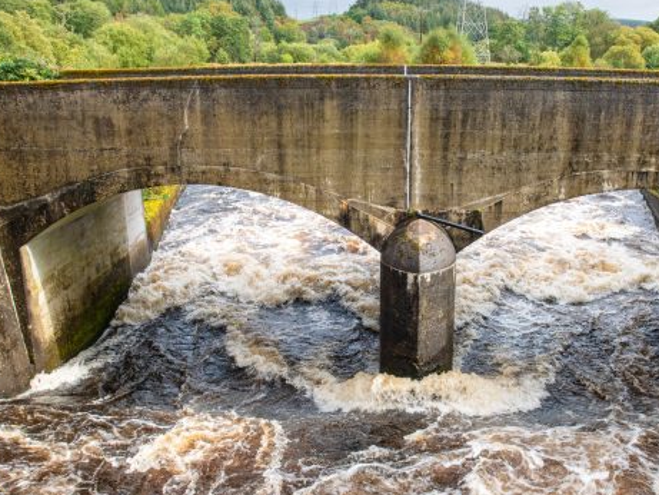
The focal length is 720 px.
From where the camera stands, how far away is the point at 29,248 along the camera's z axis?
46.6ft

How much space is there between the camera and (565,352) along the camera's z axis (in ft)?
51.5

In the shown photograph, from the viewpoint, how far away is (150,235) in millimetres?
22621

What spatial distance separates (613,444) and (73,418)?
9439 mm

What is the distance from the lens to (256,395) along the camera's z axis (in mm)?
14108

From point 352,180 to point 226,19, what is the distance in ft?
211

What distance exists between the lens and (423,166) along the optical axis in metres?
13.0

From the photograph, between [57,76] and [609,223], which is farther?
[609,223]

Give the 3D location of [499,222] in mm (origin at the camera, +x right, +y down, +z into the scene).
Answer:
(3203, -467, 13334)

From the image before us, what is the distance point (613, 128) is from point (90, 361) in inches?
460

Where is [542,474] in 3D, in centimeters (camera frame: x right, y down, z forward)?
(331, 351, 1092)

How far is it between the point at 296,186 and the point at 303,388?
4043 mm

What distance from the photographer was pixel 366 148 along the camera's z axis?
42.7 feet

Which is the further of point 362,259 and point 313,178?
point 362,259

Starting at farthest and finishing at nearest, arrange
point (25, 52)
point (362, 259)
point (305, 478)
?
point (25, 52), point (362, 259), point (305, 478)

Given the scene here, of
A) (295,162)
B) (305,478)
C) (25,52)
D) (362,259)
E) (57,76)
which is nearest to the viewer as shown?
(305,478)

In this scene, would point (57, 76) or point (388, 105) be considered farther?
point (57, 76)

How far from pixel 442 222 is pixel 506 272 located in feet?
26.4

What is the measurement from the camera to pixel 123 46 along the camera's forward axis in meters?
53.8

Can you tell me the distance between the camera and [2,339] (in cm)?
1378

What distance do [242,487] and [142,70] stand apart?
33.4ft

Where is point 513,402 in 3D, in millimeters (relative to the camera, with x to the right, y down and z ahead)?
(3516, 2941, 13428)

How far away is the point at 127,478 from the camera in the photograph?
11.3 m
